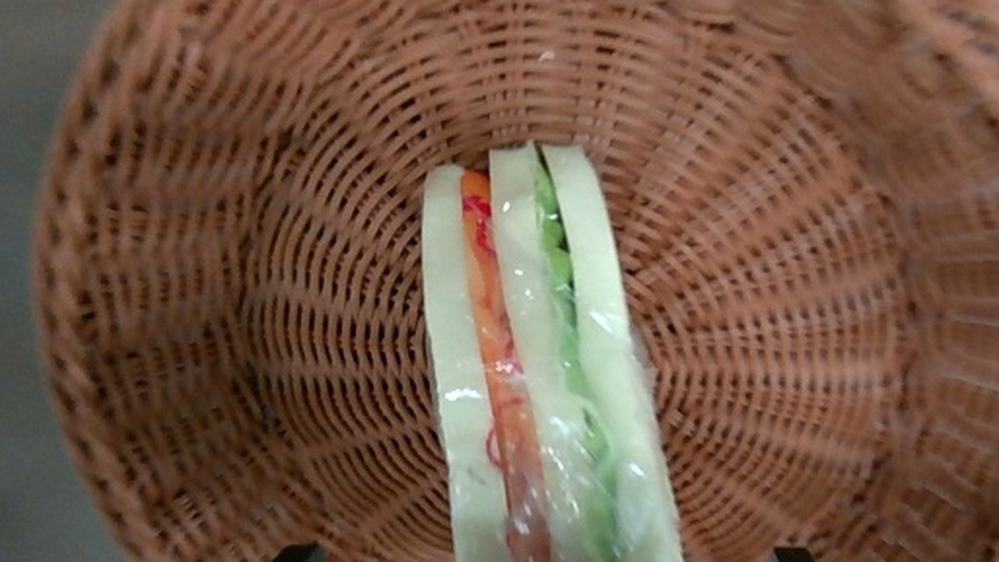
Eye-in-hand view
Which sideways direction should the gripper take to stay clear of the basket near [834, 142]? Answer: left
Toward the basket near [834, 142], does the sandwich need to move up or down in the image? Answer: up
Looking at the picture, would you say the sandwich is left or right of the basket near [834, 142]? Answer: left
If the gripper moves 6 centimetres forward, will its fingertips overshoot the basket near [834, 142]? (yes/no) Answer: no
